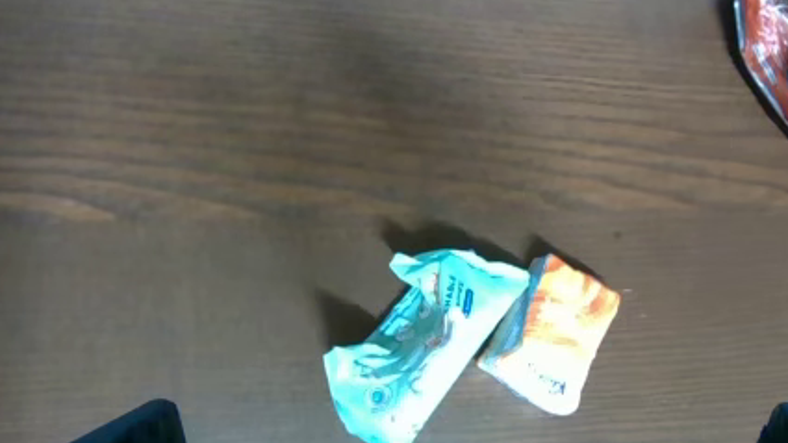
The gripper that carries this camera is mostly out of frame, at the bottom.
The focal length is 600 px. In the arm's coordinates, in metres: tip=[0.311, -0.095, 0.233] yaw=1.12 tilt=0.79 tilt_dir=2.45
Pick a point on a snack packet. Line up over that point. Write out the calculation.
Snack packet: at (392, 373)
Where the gripper would land: (365, 417)
Error right in the image ≈ 0.012 m
Error up in the image ≈ 0.021 m
Image right, in the arm's axes = (cos(yaw), sin(yaw)) = (cos(1.12), sin(1.12)) = (0.436, 0.900)
Image up, in the arm's axes = (-sin(yaw), cos(yaw)) = (-0.900, 0.436)
Move = error right × image right + error up × image up = 0.012 × (0.436, 0.900) + 0.021 × (-0.900, 0.436) = (-0.014, 0.020) m
Target = tip + move = (0.311, -0.095) + (-0.014, 0.020) = (0.297, -0.075) m
Length of the move = √((-0.014)² + 0.020²) = 0.024 m
Lined up already (within 0.02 m)? 0.024 ≥ 0.02, so no
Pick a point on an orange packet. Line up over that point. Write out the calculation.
Orange packet: at (774, 34)
Where the gripper would land: (365, 417)
Error right in the image ≈ 0.269 m
Error up in the image ≈ 0.260 m
Image right, in the arm's axes = (cos(yaw), sin(yaw)) = (cos(1.12), sin(1.12)) = (0.436, 0.900)
Image up, in the arm's axes = (-sin(yaw), cos(yaw)) = (-0.900, 0.436)
Move = error right × image right + error up × image up = 0.269 × (0.436, 0.900) + 0.260 × (-0.900, 0.436) = (-0.117, 0.355) m
Target = tip + move = (0.311, -0.095) + (-0.117, 0.355) = (0.194, 0.260) m
Length of the move = √((-0.117)² + 0.355²) = 0.374 m
Lined up already (within 0.02 m)? 0.374 ≥ 0.02, so no
